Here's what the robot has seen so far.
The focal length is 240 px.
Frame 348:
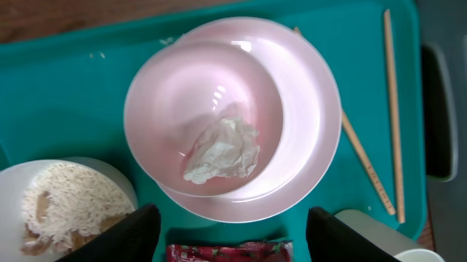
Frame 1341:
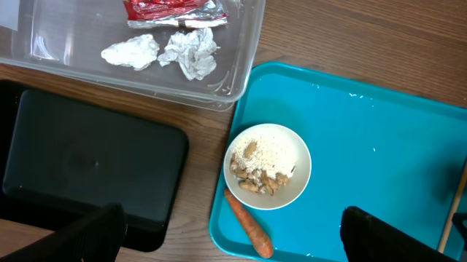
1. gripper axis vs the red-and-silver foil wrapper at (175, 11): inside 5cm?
no
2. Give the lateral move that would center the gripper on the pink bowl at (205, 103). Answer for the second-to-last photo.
2.6cm to the left
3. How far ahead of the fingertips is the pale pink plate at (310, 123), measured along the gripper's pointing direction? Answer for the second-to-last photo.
roughly 14.5cm
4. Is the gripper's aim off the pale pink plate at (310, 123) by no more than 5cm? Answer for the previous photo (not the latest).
no
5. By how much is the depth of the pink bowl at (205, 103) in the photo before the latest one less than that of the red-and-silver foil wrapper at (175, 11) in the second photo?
7.7cm
